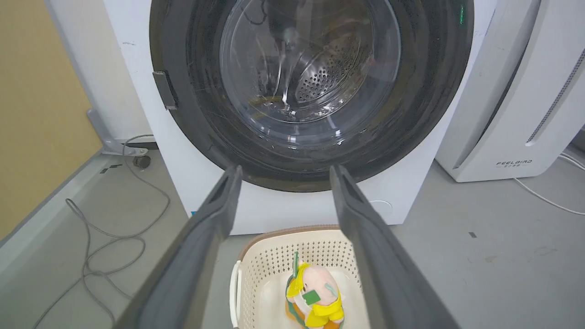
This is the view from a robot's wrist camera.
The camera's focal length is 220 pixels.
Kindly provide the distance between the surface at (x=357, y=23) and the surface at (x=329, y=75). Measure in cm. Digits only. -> 9.9
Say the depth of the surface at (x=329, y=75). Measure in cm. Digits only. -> 43.5
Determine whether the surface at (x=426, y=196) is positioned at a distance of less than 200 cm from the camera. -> yes
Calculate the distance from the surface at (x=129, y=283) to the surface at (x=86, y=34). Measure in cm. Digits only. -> 85.0
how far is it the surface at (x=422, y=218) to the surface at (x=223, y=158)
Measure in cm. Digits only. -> 65.1
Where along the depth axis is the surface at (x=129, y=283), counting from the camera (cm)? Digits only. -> 56.7
